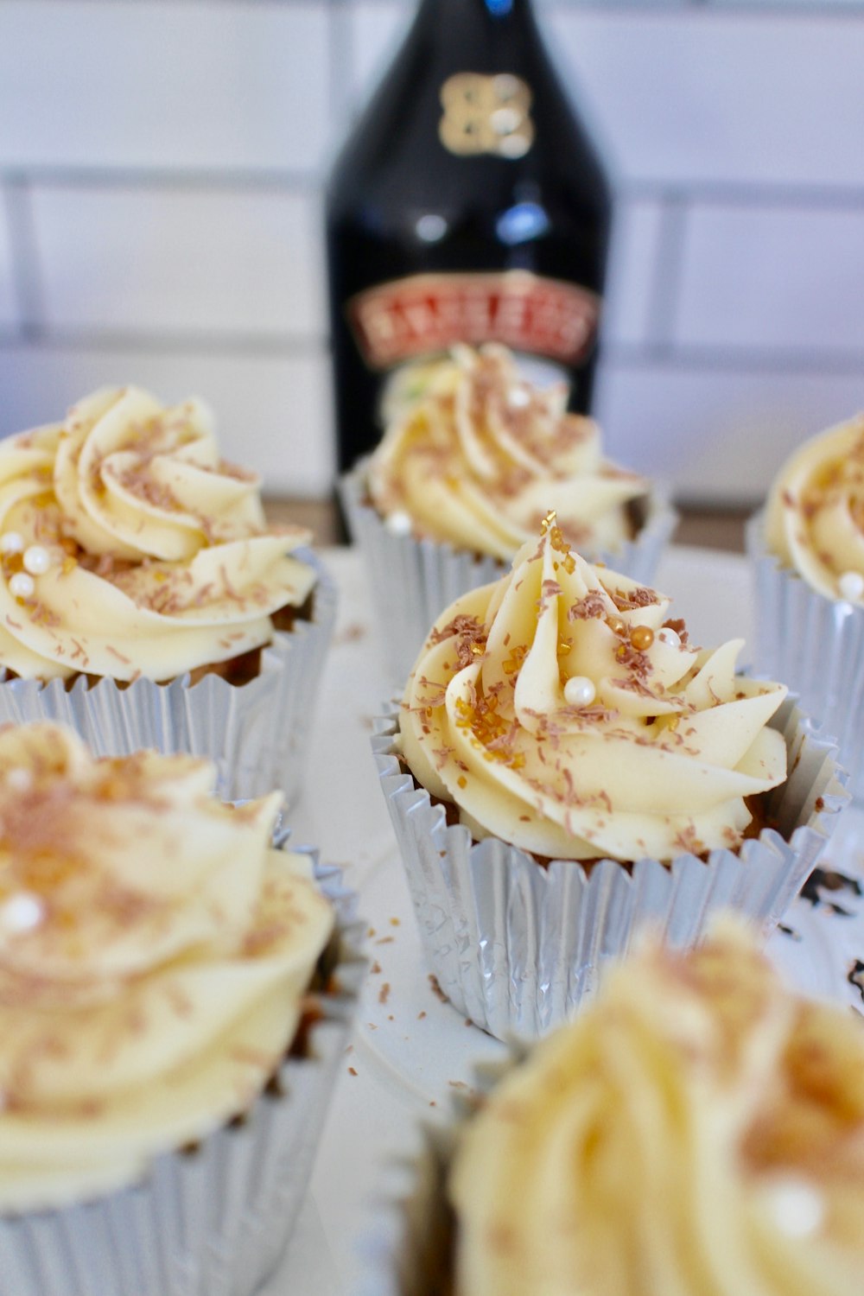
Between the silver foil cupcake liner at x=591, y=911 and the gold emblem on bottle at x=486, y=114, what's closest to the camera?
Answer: the silver foil cupcake liner
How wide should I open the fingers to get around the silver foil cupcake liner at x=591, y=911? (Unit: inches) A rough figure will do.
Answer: 3in
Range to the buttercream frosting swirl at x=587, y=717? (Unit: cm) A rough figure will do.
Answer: 26cm
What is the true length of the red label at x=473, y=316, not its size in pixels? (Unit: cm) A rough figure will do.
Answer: 6cm
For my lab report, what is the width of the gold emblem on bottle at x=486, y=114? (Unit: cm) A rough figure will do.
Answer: 2cm
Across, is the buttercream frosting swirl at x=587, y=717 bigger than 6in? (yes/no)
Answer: no
